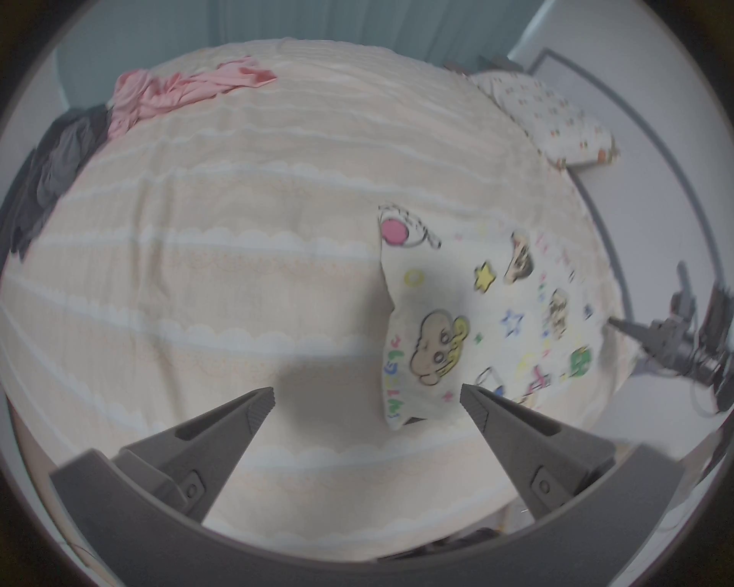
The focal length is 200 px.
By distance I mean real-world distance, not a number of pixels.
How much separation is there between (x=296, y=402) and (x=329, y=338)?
48 millimetres

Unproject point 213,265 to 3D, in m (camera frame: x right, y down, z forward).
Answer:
(-0.113, -0.020, 0.124)

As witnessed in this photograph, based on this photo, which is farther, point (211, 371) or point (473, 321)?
point (473, 321)

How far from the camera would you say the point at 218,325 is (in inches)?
4.64

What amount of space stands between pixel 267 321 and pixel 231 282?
40mm

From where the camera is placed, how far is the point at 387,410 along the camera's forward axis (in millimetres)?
117

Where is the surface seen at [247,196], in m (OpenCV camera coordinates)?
(-0.103, -0.084, 0.146)

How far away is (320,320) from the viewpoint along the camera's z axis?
13.5 cm

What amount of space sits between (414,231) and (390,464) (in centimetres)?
17.1

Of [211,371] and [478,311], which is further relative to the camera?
[478,311]

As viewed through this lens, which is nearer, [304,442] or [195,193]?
[304,442]

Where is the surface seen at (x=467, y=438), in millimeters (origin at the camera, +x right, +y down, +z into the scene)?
(87, 124, 133)

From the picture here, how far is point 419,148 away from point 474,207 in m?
0.110

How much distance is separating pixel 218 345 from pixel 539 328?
10.59 inches

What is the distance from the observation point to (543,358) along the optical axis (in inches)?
5.77

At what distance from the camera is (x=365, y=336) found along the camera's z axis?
0.455 ft

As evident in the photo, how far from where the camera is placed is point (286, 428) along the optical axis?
0.107 metres

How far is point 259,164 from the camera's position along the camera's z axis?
159 millimetres

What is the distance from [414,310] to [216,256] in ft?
0.489

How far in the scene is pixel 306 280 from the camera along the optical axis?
13.9cm

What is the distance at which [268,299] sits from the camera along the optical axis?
0.131 m
